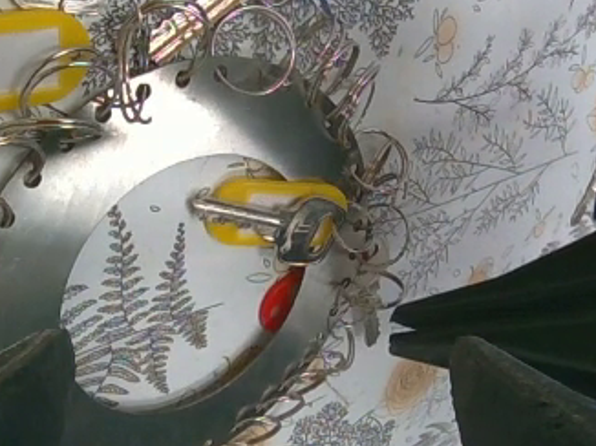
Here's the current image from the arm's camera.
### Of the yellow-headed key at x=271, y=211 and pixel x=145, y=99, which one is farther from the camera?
the yellow-headed key at x=271, y=211

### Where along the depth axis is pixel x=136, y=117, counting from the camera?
Depth: 18.2 cm.

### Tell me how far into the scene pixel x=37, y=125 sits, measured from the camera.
The depth is 16.5 cm.

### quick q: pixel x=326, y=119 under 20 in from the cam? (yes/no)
yes

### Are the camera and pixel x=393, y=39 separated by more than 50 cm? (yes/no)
no

